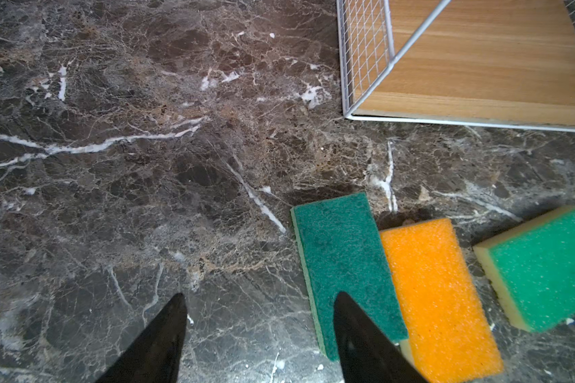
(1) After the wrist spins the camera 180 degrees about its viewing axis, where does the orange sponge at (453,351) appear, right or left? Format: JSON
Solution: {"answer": "left"}
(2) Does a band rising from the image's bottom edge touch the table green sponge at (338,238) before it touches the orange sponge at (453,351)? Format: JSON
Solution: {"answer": "no"}
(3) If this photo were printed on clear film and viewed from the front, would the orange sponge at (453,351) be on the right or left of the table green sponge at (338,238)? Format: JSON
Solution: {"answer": "right"}
